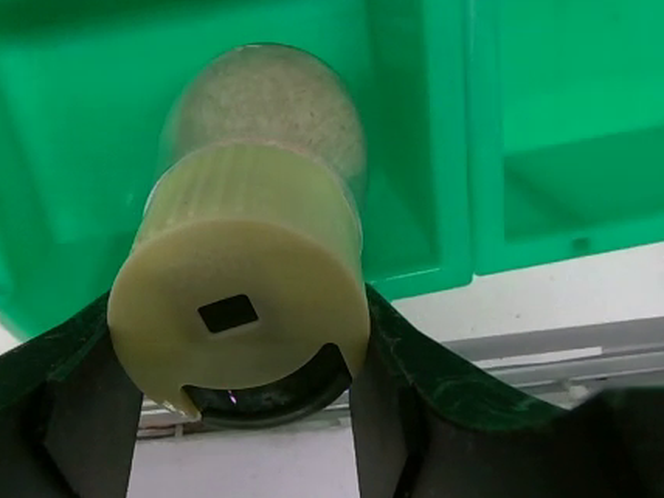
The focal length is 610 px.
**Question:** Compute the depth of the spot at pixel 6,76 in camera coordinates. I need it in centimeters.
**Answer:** about 21.7 centimeters

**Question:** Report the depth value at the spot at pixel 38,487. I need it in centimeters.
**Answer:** about 7.4 centimeters

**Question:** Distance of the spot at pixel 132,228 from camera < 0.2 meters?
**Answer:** nope

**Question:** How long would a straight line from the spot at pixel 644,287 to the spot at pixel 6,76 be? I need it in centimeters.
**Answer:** about 30.2 centimeters

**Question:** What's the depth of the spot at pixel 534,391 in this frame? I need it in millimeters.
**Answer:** about 328 millimeters

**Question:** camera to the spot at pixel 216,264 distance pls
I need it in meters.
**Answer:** about 0.102 meters

